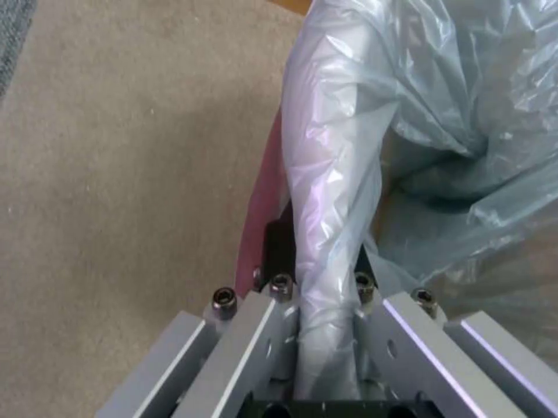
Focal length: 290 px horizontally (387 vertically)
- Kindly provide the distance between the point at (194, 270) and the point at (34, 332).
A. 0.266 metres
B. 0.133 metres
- B
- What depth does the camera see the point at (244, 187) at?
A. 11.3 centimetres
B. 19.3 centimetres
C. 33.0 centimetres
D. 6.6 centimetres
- C
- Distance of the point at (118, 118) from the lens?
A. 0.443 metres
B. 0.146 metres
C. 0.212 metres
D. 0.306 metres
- D
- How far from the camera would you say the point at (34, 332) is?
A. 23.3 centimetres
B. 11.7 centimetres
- A
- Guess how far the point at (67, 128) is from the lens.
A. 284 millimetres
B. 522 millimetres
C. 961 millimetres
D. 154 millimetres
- A
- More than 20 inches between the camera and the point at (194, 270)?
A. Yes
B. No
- B
